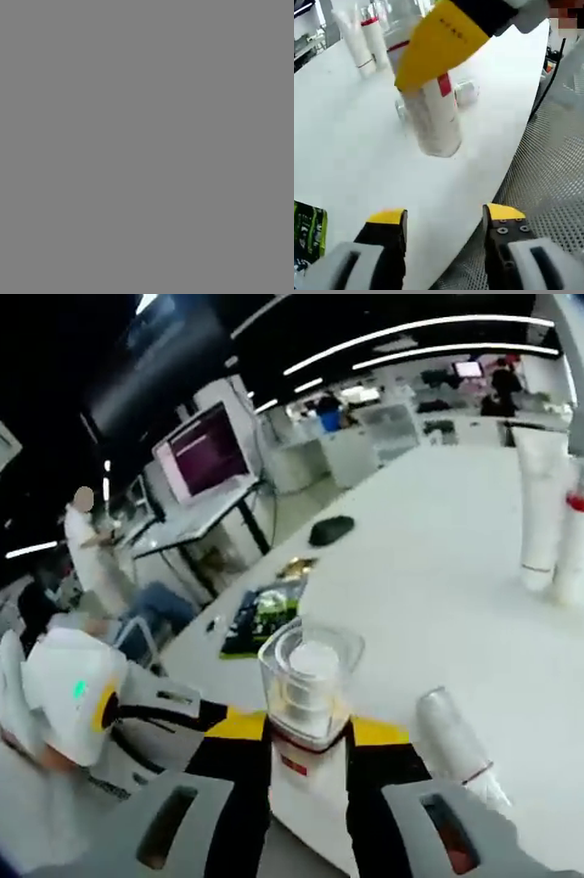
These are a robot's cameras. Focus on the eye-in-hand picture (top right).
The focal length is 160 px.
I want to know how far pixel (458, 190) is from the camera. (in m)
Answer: Depth: 0.162 m.
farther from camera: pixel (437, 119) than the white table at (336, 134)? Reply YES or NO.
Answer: NO.
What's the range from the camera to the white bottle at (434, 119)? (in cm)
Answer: Close to 9.4 cm.
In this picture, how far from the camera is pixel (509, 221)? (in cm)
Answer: It's about 8.1 cm away.
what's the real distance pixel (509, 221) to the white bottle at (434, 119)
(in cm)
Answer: They're about 7.8 cm apart.
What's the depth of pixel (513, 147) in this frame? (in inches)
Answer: Somewhere near 7.2 in.
